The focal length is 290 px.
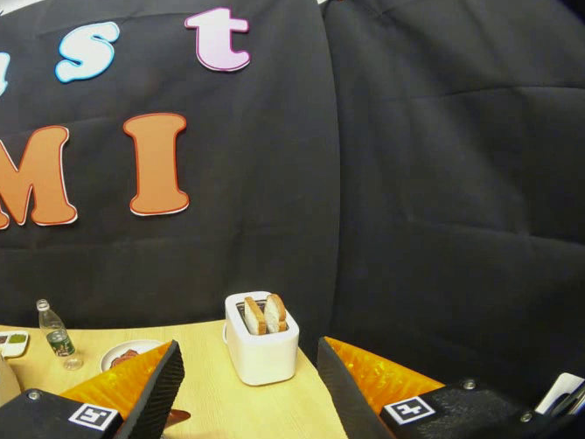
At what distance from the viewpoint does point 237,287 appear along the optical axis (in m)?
0.820

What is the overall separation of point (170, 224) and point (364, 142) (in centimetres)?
61.5

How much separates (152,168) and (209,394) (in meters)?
0.623

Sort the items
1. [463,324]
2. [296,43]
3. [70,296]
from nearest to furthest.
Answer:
[463,324] < [70,296] < [296,43]

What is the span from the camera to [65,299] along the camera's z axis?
1.966ft

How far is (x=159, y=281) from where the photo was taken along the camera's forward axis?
716mm

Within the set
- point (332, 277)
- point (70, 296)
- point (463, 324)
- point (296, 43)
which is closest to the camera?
point (463, 324)

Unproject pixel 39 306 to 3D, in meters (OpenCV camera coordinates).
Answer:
(-0.524, 0.216, 0.386)

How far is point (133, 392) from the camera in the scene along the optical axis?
7.8 cm

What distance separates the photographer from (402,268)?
0.705 metres

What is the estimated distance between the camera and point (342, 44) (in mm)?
792

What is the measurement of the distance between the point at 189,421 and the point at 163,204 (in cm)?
59.2

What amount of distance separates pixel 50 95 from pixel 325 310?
1174 millimetres

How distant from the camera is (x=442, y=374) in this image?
0.559 m

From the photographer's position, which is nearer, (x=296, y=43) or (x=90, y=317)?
(x=90, y=317)

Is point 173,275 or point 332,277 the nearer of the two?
point 173,275

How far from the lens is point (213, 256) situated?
76.9 centimetres

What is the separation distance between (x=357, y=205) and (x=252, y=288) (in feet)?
1.404

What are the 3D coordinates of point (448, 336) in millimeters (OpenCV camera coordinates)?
(406, 324, 573)

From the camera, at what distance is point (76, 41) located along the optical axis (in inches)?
17.64

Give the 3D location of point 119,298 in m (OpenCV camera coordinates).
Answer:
(-0.493, 0.266, 0.673)

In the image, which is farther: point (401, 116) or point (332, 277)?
point (332, 277)

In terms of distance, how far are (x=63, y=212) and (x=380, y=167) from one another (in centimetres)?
88.1
